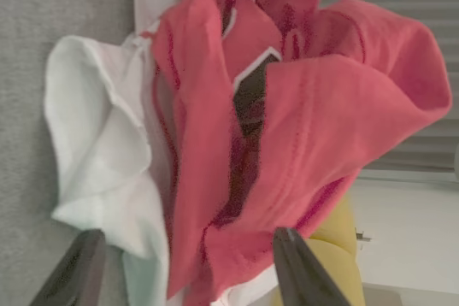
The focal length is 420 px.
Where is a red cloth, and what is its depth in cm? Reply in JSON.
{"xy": [356, 93], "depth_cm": 14.3}
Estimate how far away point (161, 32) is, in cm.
15.3
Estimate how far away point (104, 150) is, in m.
0.139
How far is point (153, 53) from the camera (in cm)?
15.7
